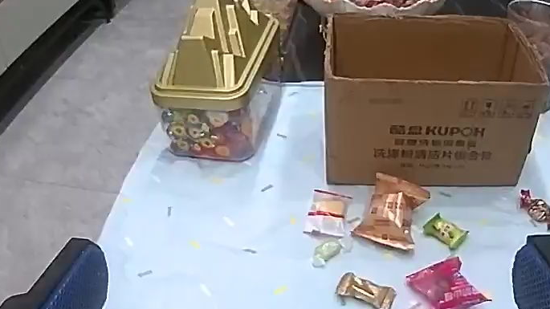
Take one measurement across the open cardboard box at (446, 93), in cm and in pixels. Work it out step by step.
True span ≈ 20.9 cm
Opposite edges: (445, 14), (449, 185)
Span in pixels = sqrt((449 - 445)^2 + (185 - 14)^2) = 171 px
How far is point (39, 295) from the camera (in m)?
0.079
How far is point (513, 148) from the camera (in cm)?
51.9
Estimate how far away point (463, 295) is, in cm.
41.2
